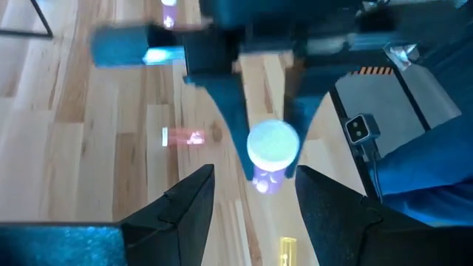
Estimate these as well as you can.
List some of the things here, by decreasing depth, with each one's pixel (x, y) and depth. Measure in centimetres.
- black metal frame: [48, 35]; 39.5 cm
- pink vial: [171, 137]; 37.4 cm
- yellow vial: [287, 244]; 35.0 cm

